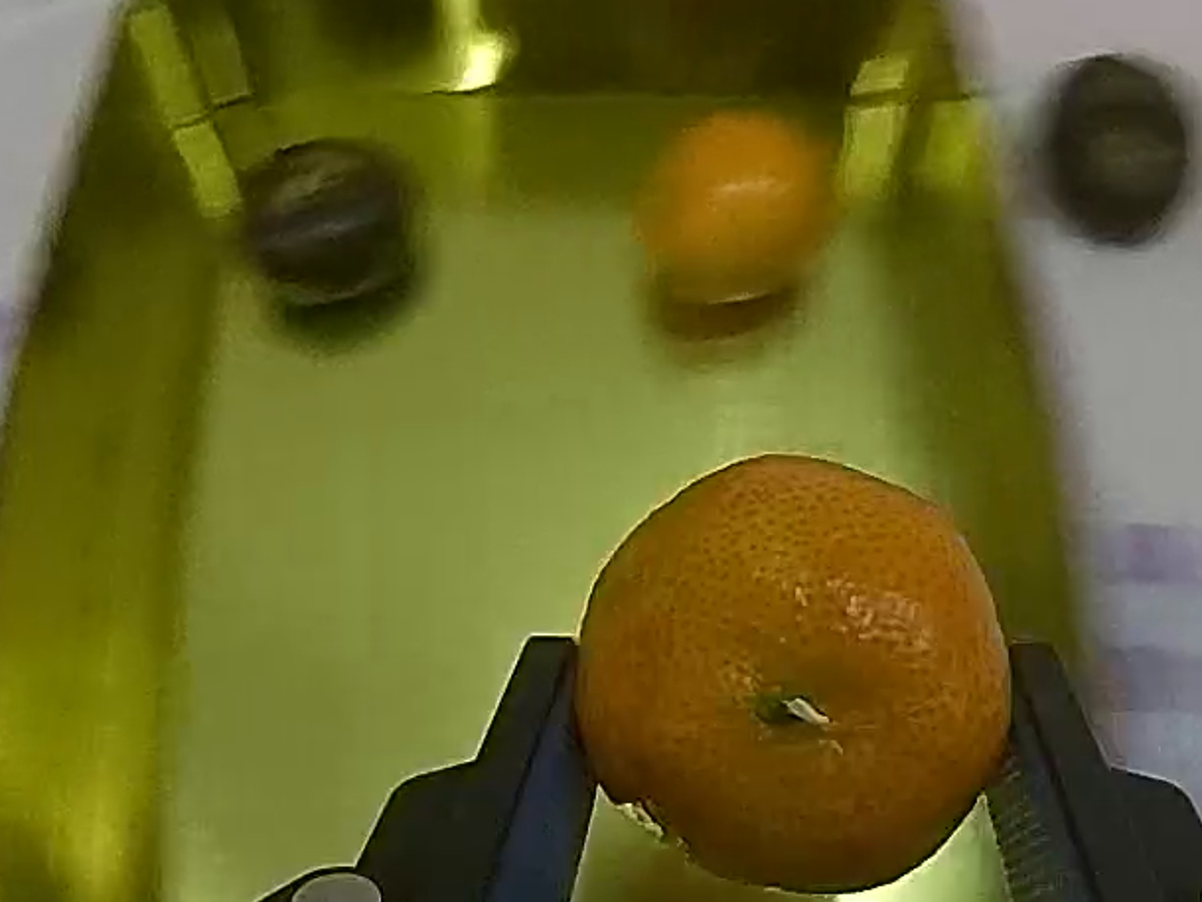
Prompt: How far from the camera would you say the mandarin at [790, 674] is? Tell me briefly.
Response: 99 mm.

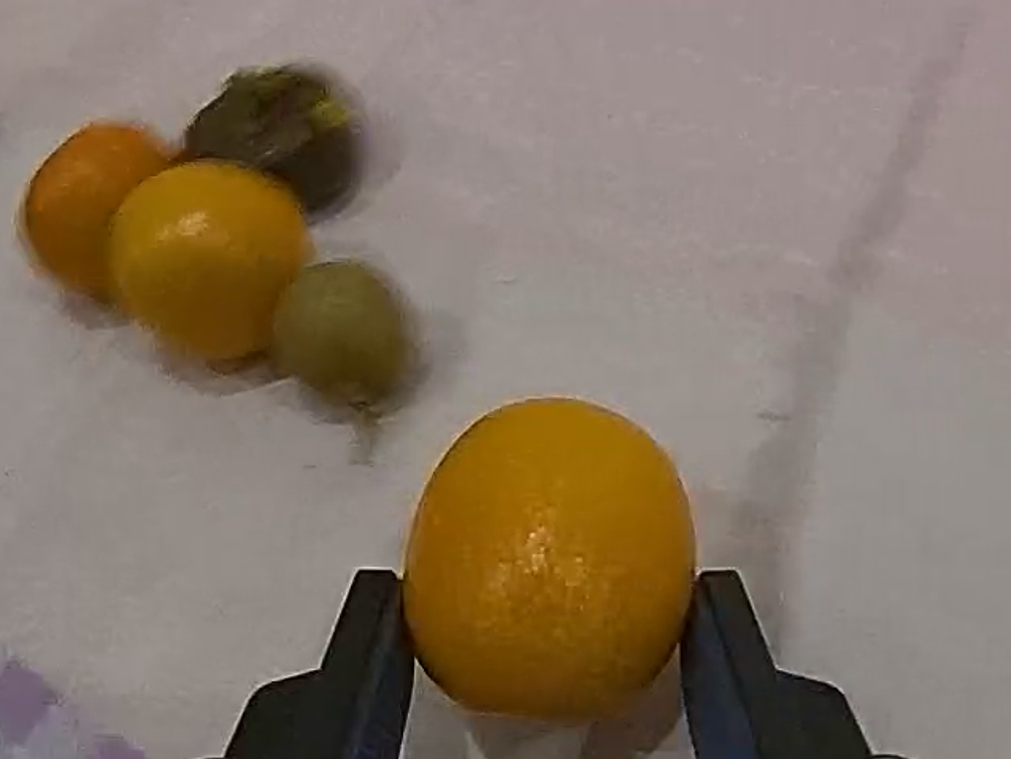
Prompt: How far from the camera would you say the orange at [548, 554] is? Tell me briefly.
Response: 103 mm.

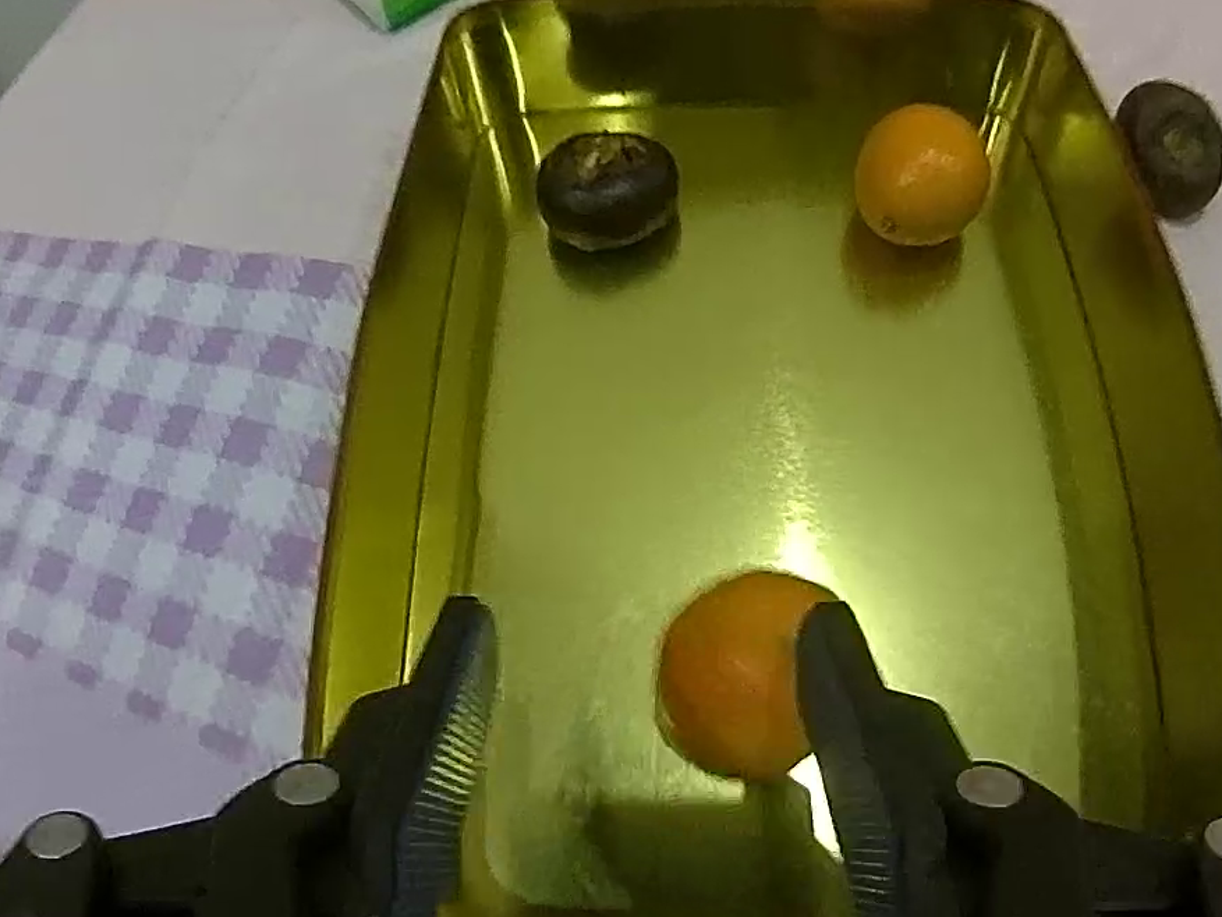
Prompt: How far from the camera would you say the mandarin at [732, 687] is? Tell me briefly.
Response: 150 mm.

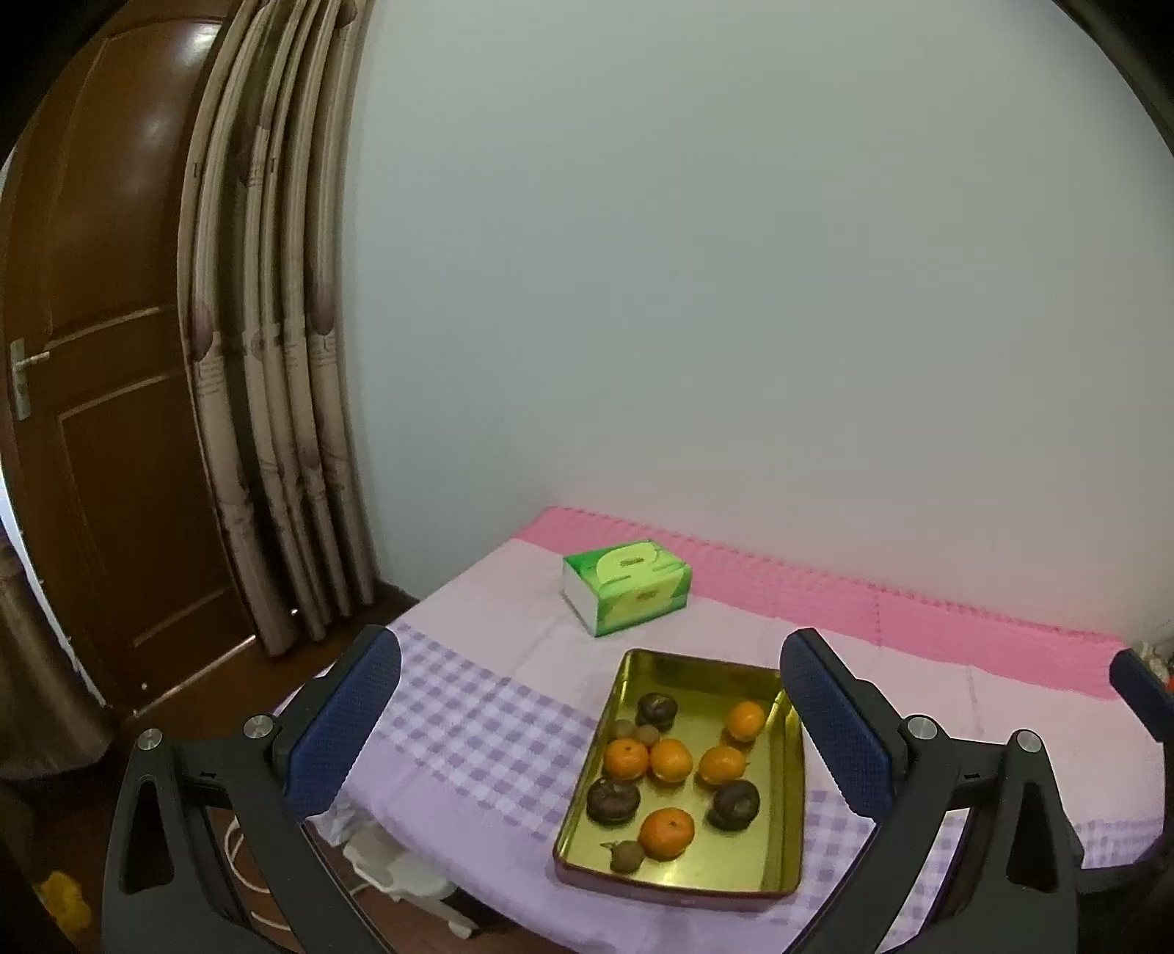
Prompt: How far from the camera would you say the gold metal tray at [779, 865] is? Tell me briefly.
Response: 247 mm.

